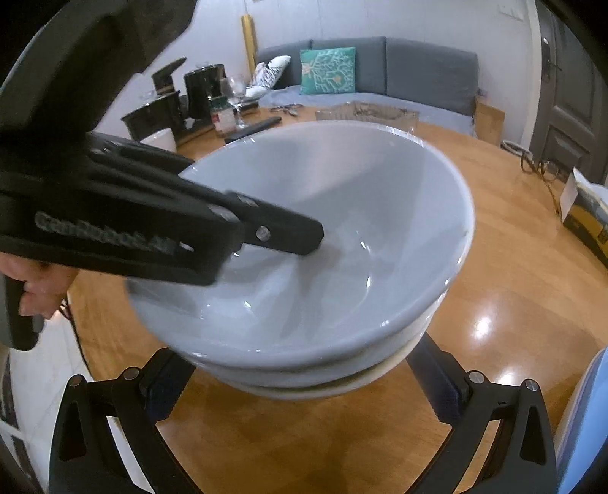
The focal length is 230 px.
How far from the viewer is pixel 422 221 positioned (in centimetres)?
9.6

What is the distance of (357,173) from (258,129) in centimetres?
39.0

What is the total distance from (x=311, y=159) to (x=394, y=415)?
0.486 ft

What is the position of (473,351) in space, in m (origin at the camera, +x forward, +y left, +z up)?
(0.111, -0.109, -0.059)

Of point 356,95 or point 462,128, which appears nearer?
point 462,128

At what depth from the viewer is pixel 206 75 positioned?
0.418 metres

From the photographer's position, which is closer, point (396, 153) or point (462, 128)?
point (396, 153)

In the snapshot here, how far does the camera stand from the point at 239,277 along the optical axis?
123mm

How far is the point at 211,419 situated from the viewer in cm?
10.2

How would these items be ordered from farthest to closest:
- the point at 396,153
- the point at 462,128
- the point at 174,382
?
the point at 462,128 > the point at 396,153 > the point at 174,382

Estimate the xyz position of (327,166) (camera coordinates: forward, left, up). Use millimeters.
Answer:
(123, -14, 52)

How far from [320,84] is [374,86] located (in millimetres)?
371

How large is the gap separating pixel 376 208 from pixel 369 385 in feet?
0.321

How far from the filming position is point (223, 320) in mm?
99

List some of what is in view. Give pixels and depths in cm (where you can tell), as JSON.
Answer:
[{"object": "white cup", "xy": [162, 138], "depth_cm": 33.8}, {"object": "wooden table", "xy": [512, 274]}]

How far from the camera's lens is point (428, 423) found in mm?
89

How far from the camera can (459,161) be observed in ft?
0.941

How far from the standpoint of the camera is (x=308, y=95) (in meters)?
1.312
